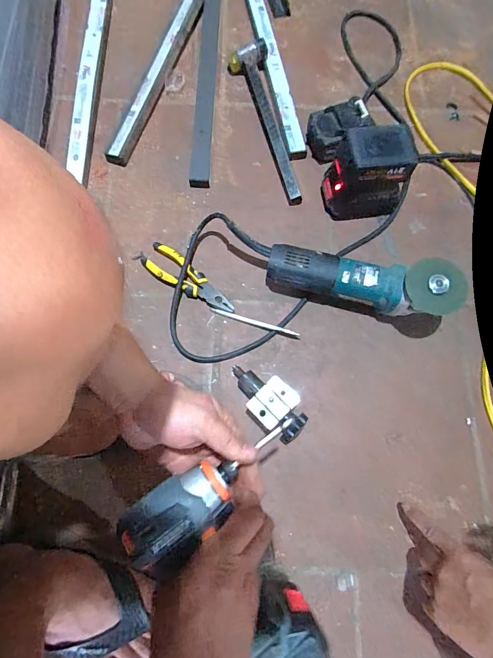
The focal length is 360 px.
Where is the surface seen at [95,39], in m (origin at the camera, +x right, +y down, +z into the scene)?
(-0.295, -0.566, 0.697)

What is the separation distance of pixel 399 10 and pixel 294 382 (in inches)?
34.05

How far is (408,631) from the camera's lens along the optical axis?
0.478 meters

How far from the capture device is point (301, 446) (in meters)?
0.541

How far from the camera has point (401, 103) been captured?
725mm

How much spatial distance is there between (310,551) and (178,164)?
67.5cm

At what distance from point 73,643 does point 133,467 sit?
0.679 ft

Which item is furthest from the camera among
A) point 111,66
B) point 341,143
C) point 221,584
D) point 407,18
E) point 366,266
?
point 407,18

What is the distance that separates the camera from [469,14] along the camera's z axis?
2.609 feet

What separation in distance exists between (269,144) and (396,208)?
0.864 ft

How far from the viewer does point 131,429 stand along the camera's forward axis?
34.3 centimetres

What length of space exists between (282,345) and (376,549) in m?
0.324

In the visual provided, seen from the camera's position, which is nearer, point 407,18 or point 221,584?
point 221,584

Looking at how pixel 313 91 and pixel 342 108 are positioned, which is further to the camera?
pixel 313 91

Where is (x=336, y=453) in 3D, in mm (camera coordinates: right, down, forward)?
(137, 190, 543)

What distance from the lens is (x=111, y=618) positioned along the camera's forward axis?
42.9 centimetres

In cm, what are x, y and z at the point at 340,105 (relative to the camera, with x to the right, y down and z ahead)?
(17.0, -40.1, 64.0)

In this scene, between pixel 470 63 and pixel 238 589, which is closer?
pixel 238 589

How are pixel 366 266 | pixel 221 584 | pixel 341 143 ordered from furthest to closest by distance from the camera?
pixel 341 143
pixel 366 266
pixel 221 584

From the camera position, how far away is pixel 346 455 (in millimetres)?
543

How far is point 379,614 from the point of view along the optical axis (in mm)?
485

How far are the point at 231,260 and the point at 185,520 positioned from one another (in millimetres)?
420

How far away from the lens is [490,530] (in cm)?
51.7
